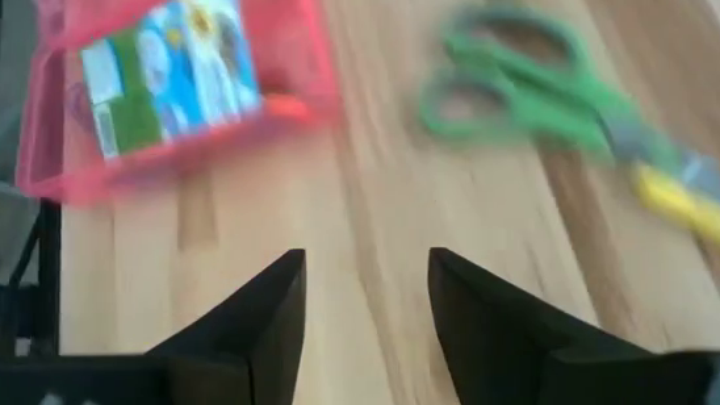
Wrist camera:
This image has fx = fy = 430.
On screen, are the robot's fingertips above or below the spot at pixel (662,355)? The robot's fingertips appear above the spot at pixel (662,355) in the image.
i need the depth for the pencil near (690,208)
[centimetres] Somewhere near 17.4 cm.
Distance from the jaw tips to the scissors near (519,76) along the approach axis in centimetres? Around 11.9 cm to go.
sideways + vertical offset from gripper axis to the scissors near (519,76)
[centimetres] Shift 8.1 cm to the right and 3.5 cm up.
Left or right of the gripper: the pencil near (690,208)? I'd say right.
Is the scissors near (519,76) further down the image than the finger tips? No.
